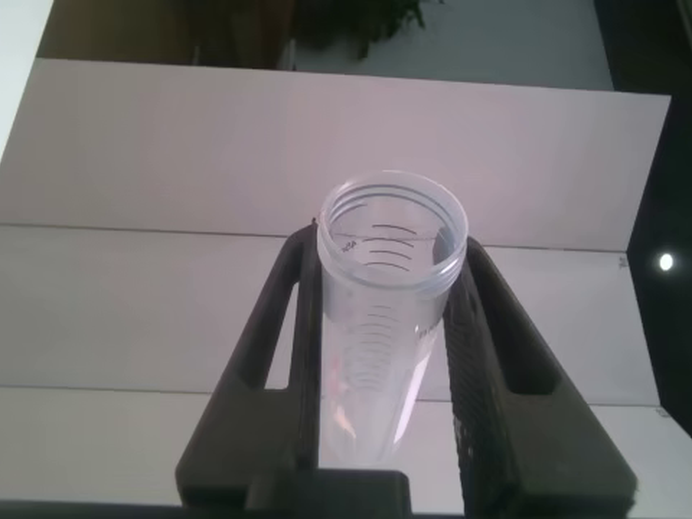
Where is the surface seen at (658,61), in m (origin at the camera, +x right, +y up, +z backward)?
(2.371, 1.506, -3.560)

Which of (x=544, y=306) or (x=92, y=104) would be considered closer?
(x=92, y=104)

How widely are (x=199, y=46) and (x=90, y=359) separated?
9.573 ft

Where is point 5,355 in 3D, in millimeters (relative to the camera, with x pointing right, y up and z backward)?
(-762, -214, -1024)

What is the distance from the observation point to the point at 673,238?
3391 millimetres

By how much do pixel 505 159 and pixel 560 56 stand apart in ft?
10.30

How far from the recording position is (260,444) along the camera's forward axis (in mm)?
68

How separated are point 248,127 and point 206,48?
2.63m

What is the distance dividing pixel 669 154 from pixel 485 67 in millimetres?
1506

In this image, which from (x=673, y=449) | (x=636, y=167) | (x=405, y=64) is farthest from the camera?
(x=405, y=64)

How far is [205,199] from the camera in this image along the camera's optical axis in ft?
3.86

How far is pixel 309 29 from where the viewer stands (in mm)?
3583

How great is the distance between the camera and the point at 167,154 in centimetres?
112.8

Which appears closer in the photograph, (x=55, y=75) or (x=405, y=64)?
(x=55, y=75)

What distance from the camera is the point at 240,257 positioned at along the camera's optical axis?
1.18 m

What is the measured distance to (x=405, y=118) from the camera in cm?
113.1

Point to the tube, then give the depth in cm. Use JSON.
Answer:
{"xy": [387, 289], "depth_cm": 10.2}

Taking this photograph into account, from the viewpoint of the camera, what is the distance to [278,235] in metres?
1.23
